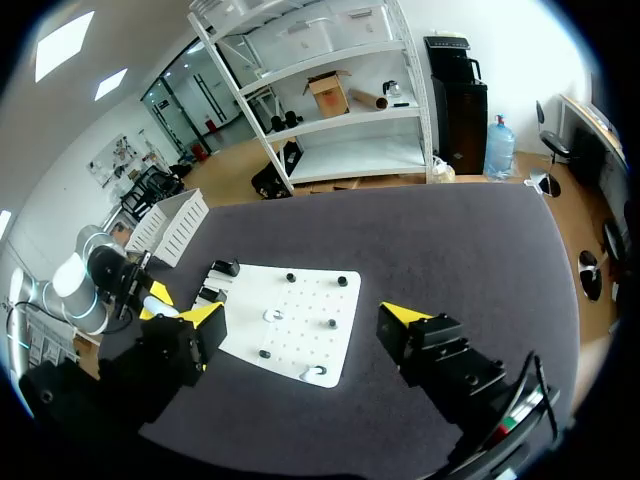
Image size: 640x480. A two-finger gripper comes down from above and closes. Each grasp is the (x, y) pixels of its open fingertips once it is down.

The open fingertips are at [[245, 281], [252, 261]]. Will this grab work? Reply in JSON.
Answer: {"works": false, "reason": "misses"}

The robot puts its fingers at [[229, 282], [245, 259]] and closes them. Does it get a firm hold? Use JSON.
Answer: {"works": true}

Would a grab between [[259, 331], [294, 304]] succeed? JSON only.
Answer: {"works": true}

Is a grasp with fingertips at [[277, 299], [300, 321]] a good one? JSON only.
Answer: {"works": false, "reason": "slips"}

